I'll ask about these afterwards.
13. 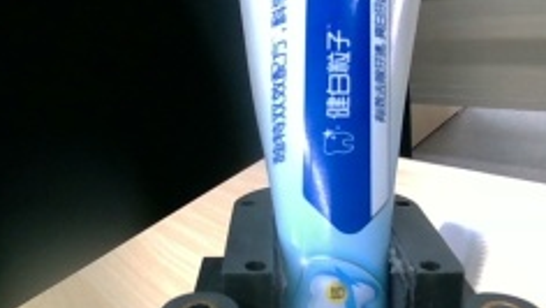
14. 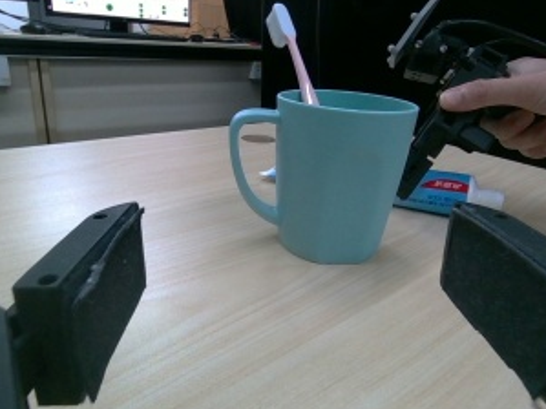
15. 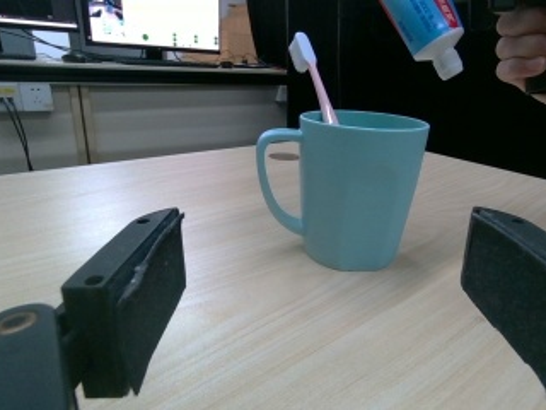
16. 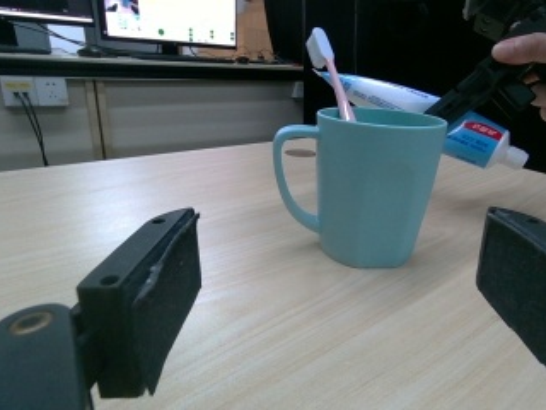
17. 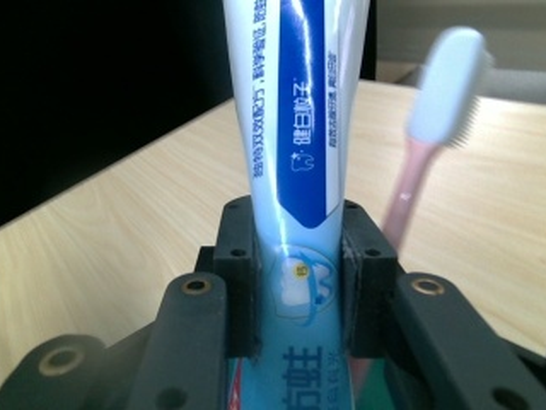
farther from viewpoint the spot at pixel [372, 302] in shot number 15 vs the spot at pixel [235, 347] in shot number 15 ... spot at pixel [372, 302] in shot number 15
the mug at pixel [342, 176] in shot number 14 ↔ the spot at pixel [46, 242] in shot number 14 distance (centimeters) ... 20
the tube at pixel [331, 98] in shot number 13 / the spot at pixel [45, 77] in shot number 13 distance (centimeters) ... 111
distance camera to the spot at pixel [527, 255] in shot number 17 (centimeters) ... 22
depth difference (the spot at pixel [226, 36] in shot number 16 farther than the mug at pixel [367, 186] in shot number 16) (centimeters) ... 155
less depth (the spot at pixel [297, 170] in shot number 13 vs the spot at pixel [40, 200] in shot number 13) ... spot at pixel [297, 170] in shot number 13
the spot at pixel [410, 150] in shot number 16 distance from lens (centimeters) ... 22
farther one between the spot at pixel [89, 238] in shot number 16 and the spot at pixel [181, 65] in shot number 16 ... spot at pixel [181, 65] in shot number 16
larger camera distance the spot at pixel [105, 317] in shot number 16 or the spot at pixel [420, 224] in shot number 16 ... spot at pixel [420, 224] in shot number 16
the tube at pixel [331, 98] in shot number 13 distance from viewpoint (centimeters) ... 8
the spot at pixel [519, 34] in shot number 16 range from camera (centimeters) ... 28
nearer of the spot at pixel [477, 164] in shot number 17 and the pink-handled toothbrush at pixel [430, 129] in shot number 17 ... pink-handled toothbrush at pixel [430, 129] in shot number 17
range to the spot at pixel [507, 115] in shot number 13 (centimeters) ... 164
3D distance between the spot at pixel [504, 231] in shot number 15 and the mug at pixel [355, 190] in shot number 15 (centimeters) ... 15
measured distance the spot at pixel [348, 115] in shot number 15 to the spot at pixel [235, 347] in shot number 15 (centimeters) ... 19
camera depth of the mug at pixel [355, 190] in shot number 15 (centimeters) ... 23
